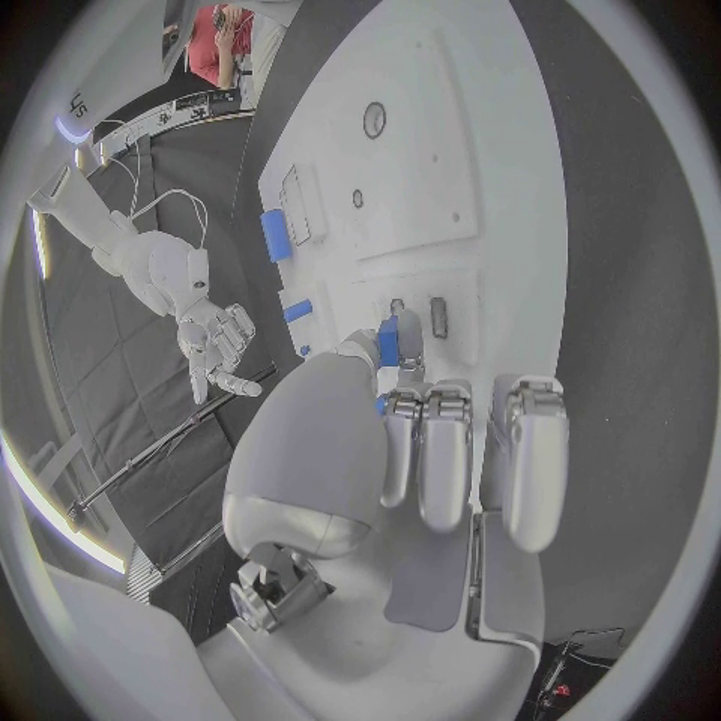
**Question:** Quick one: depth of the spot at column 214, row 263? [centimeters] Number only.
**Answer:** 79.1

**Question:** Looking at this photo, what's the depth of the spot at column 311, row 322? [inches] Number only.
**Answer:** 11.1

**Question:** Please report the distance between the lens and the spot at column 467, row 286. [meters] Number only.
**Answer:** 0.109

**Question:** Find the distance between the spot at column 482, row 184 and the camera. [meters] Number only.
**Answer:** 0.082

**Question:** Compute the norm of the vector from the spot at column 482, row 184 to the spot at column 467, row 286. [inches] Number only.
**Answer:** 1.9

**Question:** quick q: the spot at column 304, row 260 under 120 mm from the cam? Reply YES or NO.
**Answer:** NO

